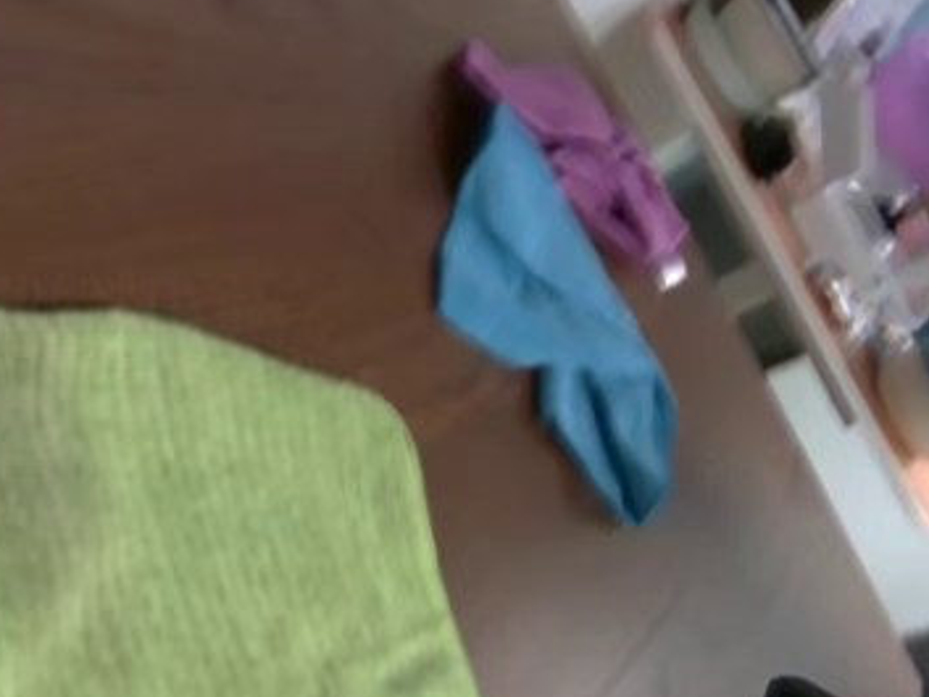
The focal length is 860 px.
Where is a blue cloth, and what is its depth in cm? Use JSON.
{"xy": [527, 295], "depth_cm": 53.0}
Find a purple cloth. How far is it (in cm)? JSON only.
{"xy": [601, 164], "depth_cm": 63.0}
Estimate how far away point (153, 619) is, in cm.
27.5
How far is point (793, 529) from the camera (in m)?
0.750
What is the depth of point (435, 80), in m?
0.591
